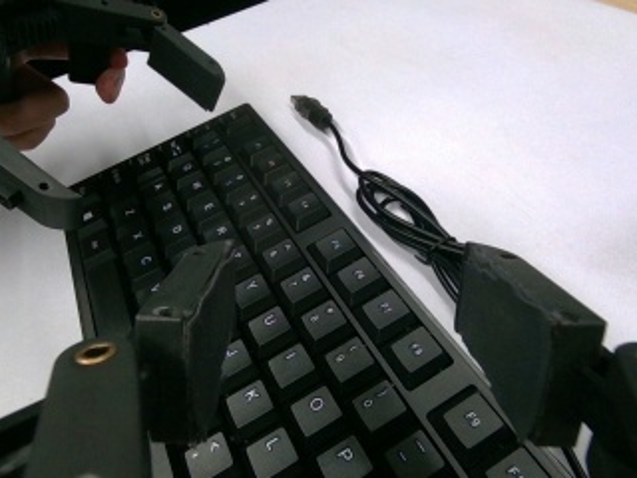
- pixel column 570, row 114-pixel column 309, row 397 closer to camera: pixel column 309, row 397
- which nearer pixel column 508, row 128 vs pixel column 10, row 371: pixel column 10, row 371
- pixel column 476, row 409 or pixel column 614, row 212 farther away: pixel column 614, row 212
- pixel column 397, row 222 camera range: 206 mm
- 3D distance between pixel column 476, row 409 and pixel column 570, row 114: 197 mm
